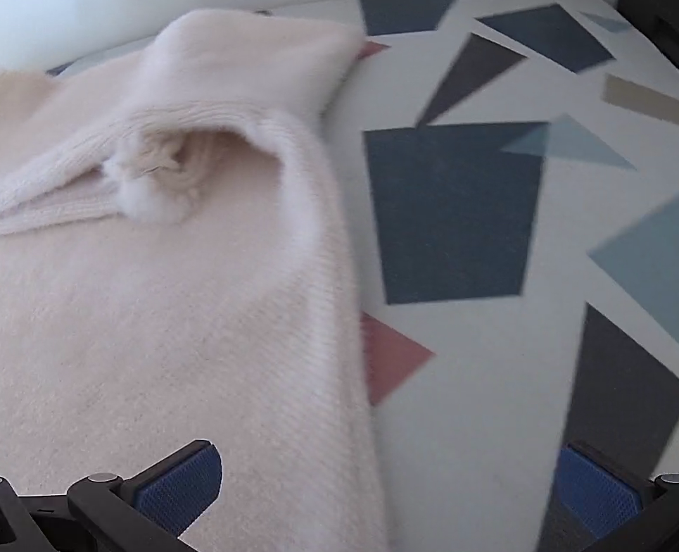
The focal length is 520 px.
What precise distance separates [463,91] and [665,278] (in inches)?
7.68

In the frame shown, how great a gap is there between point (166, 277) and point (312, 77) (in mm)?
164

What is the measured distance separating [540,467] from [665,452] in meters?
0.05

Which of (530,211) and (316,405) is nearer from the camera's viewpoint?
(316,405)

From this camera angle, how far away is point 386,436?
0.612 ft

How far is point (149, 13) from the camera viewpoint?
51.8 centimetres

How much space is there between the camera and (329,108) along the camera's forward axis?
1.140 ft

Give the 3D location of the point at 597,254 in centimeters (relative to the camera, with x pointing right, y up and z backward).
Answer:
(12.3, 1.2, -23.0)

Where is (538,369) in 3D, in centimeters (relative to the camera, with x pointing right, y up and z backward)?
(7.9, -3.7, -19.5)

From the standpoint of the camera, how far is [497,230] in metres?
0.25

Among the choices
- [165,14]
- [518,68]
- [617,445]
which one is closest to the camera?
[617,445]

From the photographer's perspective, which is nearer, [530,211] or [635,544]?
[635,544]

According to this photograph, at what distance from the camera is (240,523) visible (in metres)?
0.16

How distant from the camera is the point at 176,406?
20.0 cm

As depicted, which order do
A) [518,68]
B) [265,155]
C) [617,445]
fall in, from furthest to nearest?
1. [518,68]
2. [265,155]
3. [617,445]

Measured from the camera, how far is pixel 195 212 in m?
0.28

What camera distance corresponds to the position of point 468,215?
259mm

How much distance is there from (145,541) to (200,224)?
215 mm

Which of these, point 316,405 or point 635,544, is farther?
point 316,405

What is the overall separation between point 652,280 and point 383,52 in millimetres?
283

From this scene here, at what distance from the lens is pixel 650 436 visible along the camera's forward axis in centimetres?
16.7

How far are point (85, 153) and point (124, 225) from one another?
0.162ft

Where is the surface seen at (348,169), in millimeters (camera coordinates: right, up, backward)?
(5, 61, -298)
